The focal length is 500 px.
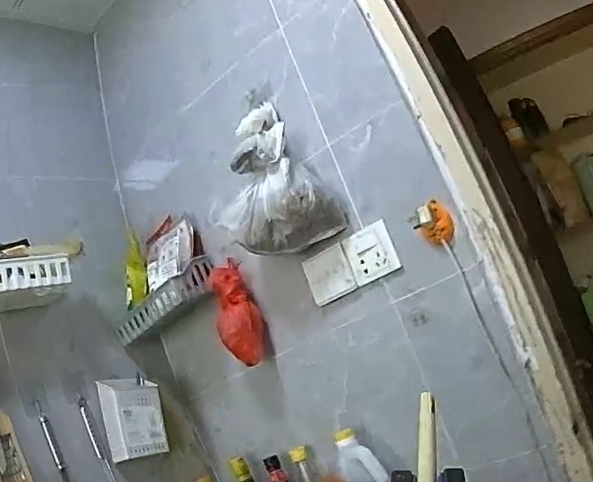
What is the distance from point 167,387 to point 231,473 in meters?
0.237

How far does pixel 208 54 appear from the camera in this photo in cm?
105.3

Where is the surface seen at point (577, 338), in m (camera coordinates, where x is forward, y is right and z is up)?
(1.303, 0.843, -0.272)

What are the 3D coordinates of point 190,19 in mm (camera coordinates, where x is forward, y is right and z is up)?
(1106, -280, 543)

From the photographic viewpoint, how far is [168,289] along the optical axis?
0.920 meters

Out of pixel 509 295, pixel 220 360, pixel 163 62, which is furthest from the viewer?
pixel 163 62

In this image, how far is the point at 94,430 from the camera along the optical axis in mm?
883

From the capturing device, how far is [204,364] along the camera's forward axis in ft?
3.389

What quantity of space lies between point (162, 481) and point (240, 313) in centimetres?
40.0

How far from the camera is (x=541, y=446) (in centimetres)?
62.5

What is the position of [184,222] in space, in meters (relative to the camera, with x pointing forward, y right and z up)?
(1.021, -0.234, 0.045)

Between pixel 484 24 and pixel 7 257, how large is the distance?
1.924m

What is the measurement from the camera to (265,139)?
2.743ft

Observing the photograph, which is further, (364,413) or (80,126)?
(80,126)

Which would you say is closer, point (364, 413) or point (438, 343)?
point (438, 343)

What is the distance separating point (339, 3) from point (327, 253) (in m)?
0.477

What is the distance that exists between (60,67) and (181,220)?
685 mm

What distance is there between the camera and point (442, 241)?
723 millimetres

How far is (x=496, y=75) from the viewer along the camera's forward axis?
1918mm

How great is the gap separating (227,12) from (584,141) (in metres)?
1.505

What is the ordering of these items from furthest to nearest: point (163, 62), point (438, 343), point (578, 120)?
point (578, 120), point (163, 62), point (438, 343)

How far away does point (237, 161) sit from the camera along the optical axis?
847 millimetres

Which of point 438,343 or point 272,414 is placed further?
point 272,414
